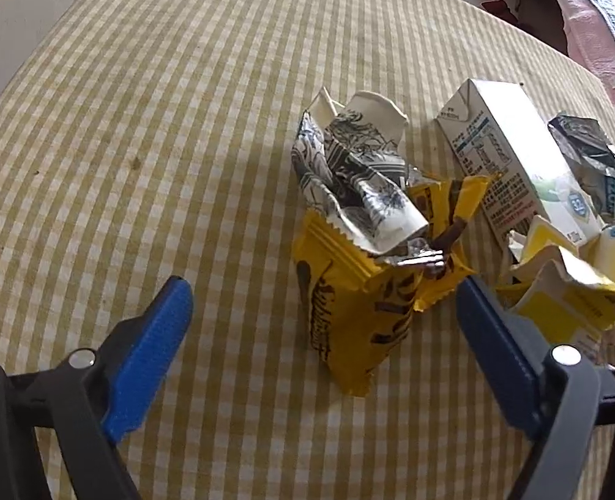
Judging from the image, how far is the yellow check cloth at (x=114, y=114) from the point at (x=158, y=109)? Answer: 0.9 inches.
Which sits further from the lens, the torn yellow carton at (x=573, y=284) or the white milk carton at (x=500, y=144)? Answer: The white milk carton.
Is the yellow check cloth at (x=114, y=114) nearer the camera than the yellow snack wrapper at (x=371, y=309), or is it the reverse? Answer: The yellow snack wrapper.
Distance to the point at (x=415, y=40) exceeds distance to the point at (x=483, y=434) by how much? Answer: 3.7 inches.
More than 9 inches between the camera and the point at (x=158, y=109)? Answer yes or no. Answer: No.
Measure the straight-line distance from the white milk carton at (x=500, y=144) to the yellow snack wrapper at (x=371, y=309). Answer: 4.7 inches.
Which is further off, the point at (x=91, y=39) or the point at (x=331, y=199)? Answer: The point at (x=91, y=39).
